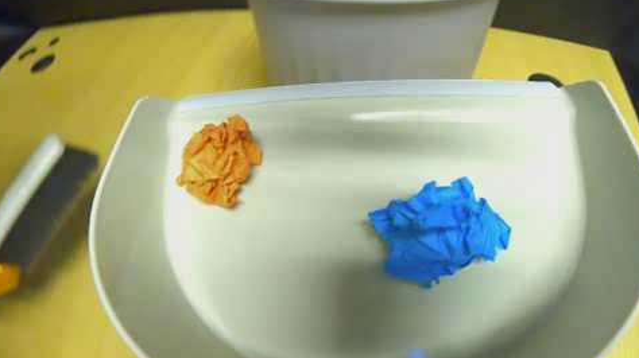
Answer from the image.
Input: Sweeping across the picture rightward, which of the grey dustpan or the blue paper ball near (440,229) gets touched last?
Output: the blue paper ball
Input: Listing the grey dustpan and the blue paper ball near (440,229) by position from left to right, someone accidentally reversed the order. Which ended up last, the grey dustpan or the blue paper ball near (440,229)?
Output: the grey dustpan
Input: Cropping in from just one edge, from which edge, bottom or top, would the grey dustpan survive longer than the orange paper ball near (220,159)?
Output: top
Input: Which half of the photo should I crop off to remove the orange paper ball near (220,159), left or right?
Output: left
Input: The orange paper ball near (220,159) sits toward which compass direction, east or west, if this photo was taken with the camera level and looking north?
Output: west
